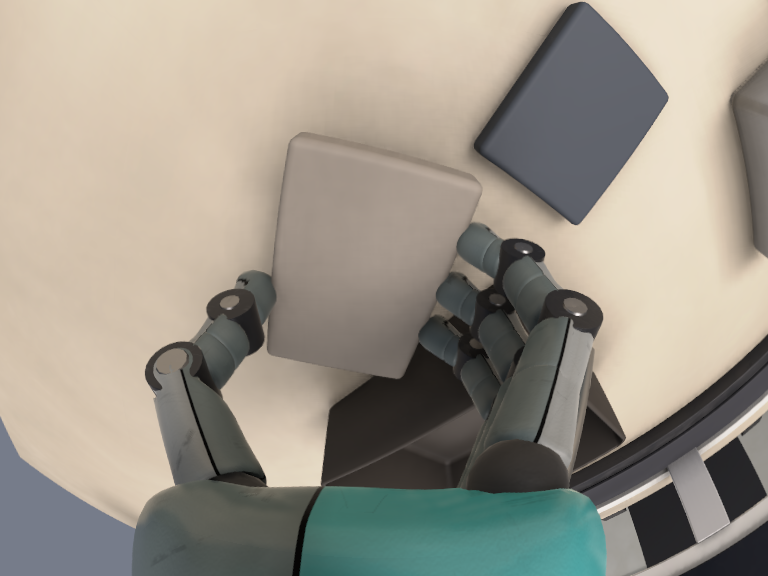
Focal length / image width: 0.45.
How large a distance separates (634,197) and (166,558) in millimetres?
206

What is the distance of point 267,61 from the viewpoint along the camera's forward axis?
4.27 inches

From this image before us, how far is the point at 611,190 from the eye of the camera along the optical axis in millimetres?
138

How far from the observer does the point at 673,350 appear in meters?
0.207

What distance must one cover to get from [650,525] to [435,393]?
61.07 inches

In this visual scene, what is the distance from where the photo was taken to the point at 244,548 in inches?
1.03

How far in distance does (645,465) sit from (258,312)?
45.1 centimetres

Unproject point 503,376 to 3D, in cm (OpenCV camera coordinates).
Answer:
(3.3, 2.4, 8.9)

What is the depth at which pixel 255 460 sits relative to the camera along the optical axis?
0.208ft

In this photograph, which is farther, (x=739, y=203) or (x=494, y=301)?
(x=739, y=203)

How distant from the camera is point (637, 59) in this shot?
9.0 centimetres

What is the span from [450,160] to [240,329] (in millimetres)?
103

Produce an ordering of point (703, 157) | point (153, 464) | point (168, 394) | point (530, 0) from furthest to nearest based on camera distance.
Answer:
point (153, 464) → point (703, 157) → point (530, 0) → point (168, 394)

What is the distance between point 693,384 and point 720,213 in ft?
0.673

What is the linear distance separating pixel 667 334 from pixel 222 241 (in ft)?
0.985

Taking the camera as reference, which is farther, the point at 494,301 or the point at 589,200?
the point at 589,200

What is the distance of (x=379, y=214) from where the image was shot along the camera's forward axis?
0.102 meters

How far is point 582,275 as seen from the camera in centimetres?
16.6

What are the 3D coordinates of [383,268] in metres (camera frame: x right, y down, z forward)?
(0.000, -0.006, 0.113)

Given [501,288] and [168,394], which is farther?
[501,288]

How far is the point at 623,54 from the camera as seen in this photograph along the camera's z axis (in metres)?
0.090

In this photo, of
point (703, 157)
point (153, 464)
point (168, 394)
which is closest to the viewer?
point (168, 394)

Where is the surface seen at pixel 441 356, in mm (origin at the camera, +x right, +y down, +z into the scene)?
(21, 25, 123)
